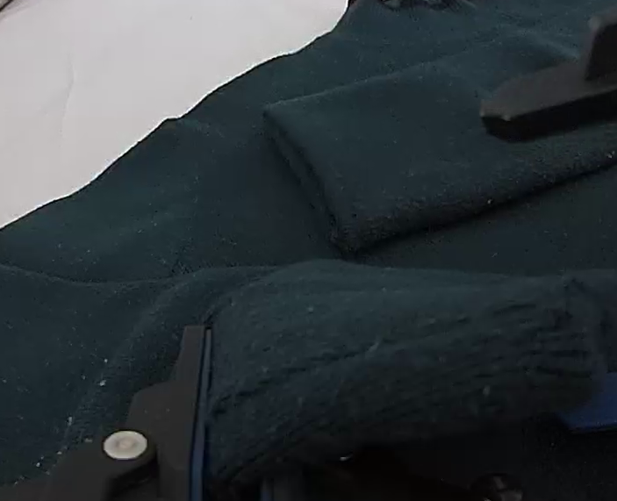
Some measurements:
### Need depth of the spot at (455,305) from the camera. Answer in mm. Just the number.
81

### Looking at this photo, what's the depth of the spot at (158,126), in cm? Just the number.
29.7

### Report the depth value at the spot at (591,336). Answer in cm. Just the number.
7.3

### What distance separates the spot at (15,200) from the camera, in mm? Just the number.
308

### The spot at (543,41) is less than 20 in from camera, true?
yes

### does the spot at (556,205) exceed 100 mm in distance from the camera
yes

